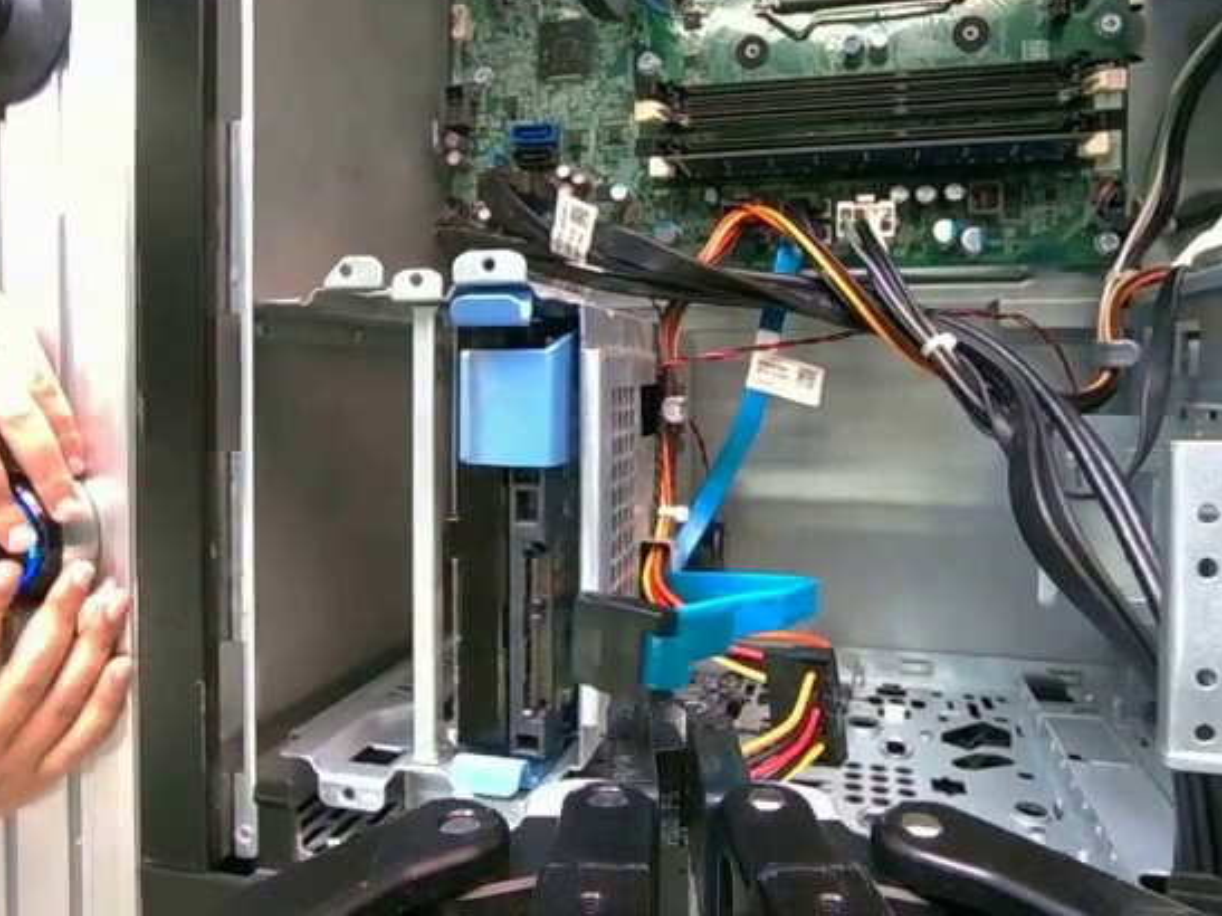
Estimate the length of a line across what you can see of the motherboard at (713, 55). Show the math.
Actual span ≈ 24.2 cm
Opposite edges: (454, 55), (1131, 55)
Span in pixels = 1131 - 454 = 677 px
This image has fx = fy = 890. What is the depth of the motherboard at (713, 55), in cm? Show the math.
Distance = focal length · actual span / span in pixels = 890 · 24.2 / 677 = 31.8 cm
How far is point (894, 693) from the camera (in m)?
0.313
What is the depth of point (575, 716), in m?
0.214
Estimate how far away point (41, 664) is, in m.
0.389
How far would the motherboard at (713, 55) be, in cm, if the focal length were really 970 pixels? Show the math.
Distance = focal length · actual span / span in pixels = 970 · 24.2 / 677 = 34.7 cm
